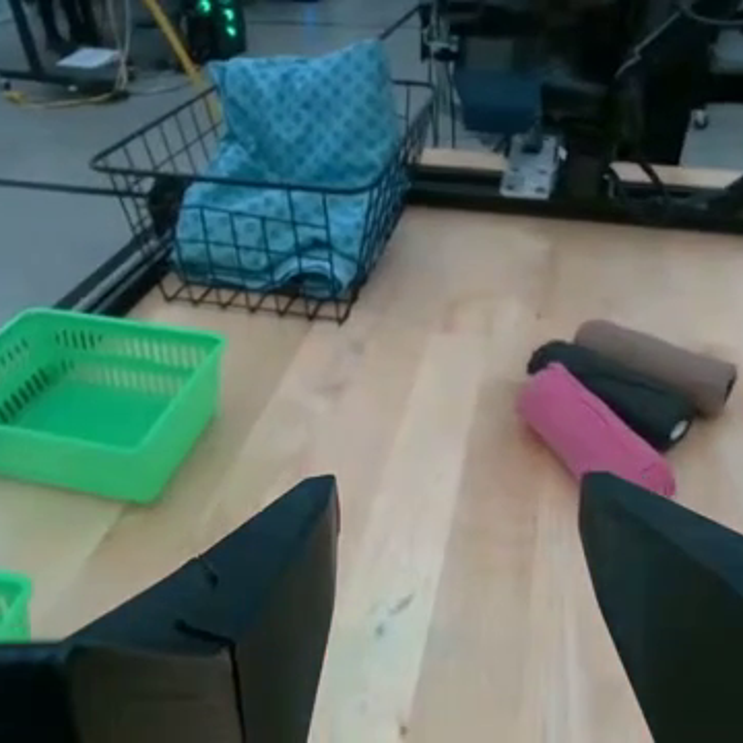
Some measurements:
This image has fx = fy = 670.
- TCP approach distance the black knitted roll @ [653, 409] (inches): 11
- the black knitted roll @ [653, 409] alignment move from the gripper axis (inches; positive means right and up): 6, -4
